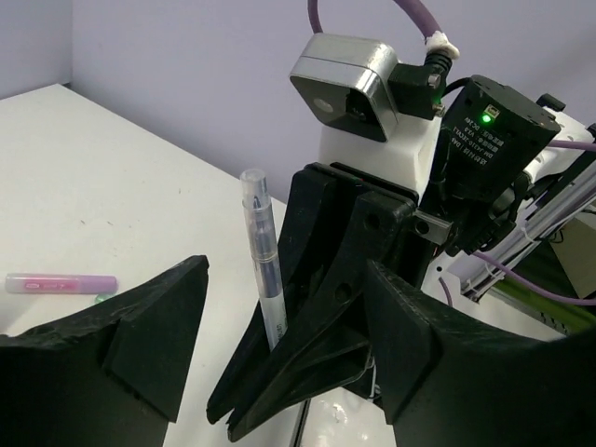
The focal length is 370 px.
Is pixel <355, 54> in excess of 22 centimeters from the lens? Nope
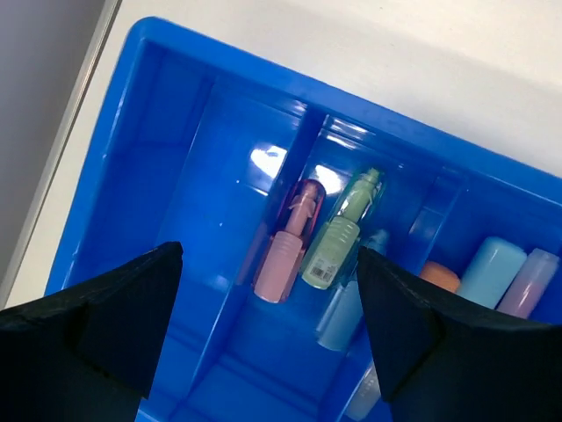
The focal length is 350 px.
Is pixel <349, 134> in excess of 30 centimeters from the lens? Nope
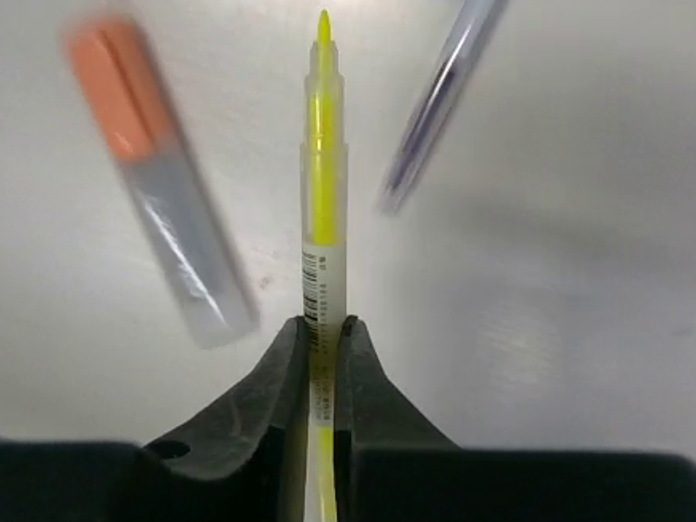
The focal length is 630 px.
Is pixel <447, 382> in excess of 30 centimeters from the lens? Nope
